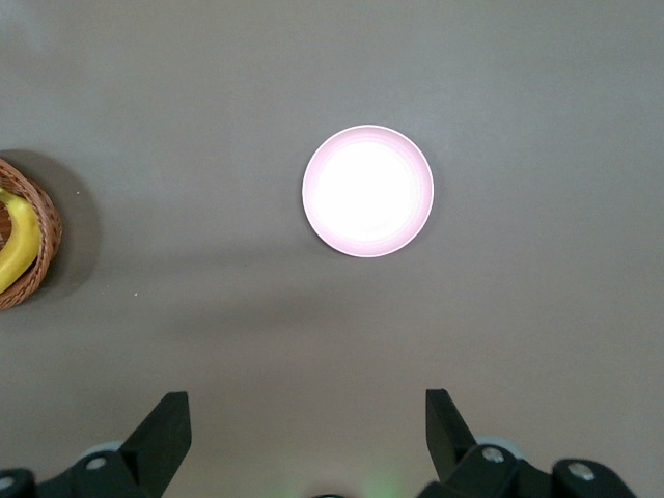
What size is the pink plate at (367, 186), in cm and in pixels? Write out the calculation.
Real size ≈ 19.7 cm
Edge pixels: (368, 126), (368, 256)
Apparent size = 256 - 126 = 130 px
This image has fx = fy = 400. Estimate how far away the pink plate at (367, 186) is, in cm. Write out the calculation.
Depth = focal length × real size / apparent size = 400 × 19.7 / 130 = 60.6 cm
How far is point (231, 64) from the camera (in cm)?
59.8
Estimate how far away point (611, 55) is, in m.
0.585
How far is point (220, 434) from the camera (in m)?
0.701
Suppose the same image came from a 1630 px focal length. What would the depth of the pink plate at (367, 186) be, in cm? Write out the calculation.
Depth = focal length × real size / apparent size = 1630 × 19.7 / 130 = 247.0 cm
